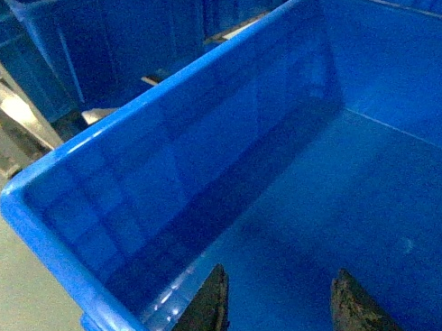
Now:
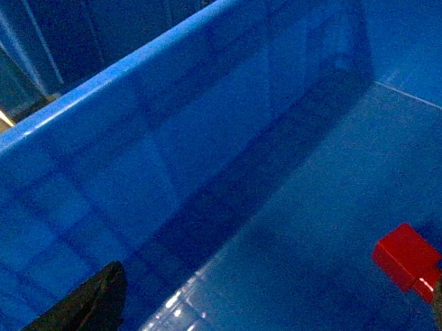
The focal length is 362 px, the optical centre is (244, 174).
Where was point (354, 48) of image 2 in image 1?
[326, 79]
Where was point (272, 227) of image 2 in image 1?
[261, 220]
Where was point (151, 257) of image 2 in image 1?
[164, 243]
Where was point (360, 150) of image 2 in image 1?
[331, 160]
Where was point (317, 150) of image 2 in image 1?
[296, 160]
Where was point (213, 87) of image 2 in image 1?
[215, 109]
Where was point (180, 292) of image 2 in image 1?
[189, 270]
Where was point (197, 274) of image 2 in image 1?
[202, 256]
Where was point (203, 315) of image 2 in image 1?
hidden
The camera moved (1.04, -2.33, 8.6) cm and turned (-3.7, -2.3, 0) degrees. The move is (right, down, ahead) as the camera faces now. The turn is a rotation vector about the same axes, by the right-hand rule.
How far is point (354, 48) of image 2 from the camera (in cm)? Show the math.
In image 1: (326, 79)
Lens distortion: small
With the camera's turn undone = (326, 79) rotated by (3.7, 2.3, 0) degrees = (343, 52)
Disparity in x = 343 − 354 = -11 px
Pixels from centre = 343 − 244 = 99 px
Depth = (focal length × move right − pixels from centre × move ahead) / disparity = (362 × 1.04 − 99 × 8.6) / (-11) = (376.48 − 851.4) / (-11) = -474.92 / (-11) = 43.2 cm
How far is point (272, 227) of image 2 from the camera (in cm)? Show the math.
In image 1: (261, 220)
Lens distortion: small
With the camera's turn undone = (261, 220) rotated by (3.7, 2.3, 0) degrees = (275, 196)
Disparity in y = 196 − 227 = -31 px
Pixels from centre = 196 − 174 = 22 px
Depth = (focal length × move down − pixels from centre × move ahead) / disparity = (362 × (-2.33) − 22 × 8.6) / (-31) = (-843.46 − 189.2) / (-31) = -1032.66 / (-31) = 33.3 cm
